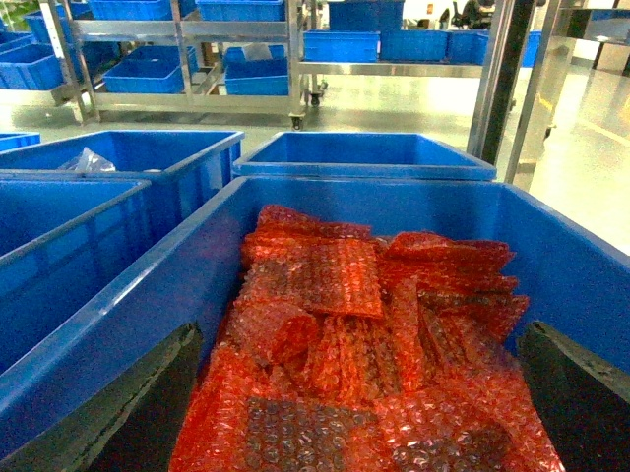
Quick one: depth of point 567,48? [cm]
about 65.5 centimetres
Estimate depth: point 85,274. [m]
about 0.376 metres
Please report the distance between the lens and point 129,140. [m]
about 0.949 metres
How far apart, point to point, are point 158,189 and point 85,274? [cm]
about 17.0 centimetres
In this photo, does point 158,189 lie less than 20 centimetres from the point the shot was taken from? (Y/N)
N
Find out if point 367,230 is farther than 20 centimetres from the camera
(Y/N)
Y
